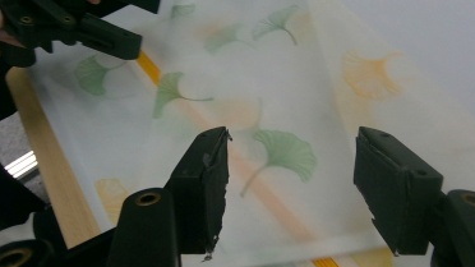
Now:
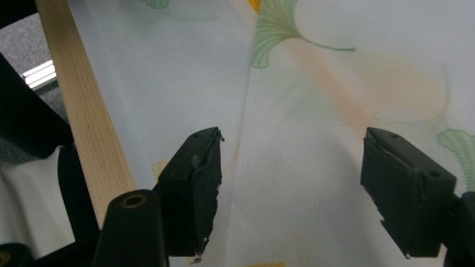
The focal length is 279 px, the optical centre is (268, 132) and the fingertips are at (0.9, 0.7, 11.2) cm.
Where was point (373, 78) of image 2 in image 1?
[222, 112]
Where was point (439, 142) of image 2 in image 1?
[255, 138]
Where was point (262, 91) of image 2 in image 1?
[159, 131]
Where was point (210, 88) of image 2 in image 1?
[129, 136]
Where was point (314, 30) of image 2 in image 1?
[190, 91]
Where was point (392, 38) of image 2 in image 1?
[233, 88]
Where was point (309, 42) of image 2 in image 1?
[186, 99]
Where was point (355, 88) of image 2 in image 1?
[212, 119]
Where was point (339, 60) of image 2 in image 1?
[203, 106]
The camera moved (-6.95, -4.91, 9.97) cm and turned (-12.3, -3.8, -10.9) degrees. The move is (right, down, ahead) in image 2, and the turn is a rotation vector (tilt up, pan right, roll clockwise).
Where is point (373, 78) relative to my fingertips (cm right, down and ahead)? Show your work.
In image 1: (222, 112)
Lens distortion: small
With the camera's turn undone = (222, 112) rotated by (12.3, 3.8, 10.9) degrees = (250, 44)
Disparity in x = 250 - 373 = -123 px
Pixels from centre = 250 - 268 = -18 px
Depth = (focal length * move right - pixels from centre * move ahead) / disparity = (279 * (-6.95) - (-18) * 9.97) / (-123) = (-1939.05 - (-179.46)) / (-123) = -1759.59 / (-123) = 14.3 cm
Right of the camera = (x - centre x) * depth / focal length = (373 - 268) * 14.3 / 279 = 5.4 cm
Down from the camera = (y - centre y) * depth / focal length = (78 - 132) * 14.3 / 279 = -2.8 cm
Offset = (right, down, depth) - fingertips = (5.4, -2.8, 14.3) - (0.9, 0.7, 11.2) = (4.5, -3.5, 3.1) cm
Is that point where the fingertips would close? no
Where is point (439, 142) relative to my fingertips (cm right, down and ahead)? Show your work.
In image 1: (255, 138)
Lens distortion: small
With the camera's turn undone = (255, 138) rotated by (12.3, 3.8, 10.9) degrees = (278, 77)
Disparity in x = 278 - 439 = -161 px
Pixels from centre = 278 - 268 = 10 px
Depth = (focal length * move right - pixels from centre * move ahead) / disparity = (279 * (-6.95) - 10 * 9.97) / (-161) = (-1939.05 - 99.7) / (-161) = -2038.75 / (-161) = 12.7 cm
Right of the camera = (x - centre x) * depth / focal length = (439 - 268) * 12.7 / 279 = 7.8 cm
Down from the camera = (y - centre y) * depth / focal length = (142 - 132) * 12.7 / 279 = 0.5 cm
Offset = (right, down, depth) - fingertips = (7.8, 0.5, 12.7) - (0.9, 0.7, 11.2) = (6.9, -0.2, 1.5) cm
Is that point where the fingertips would close? no
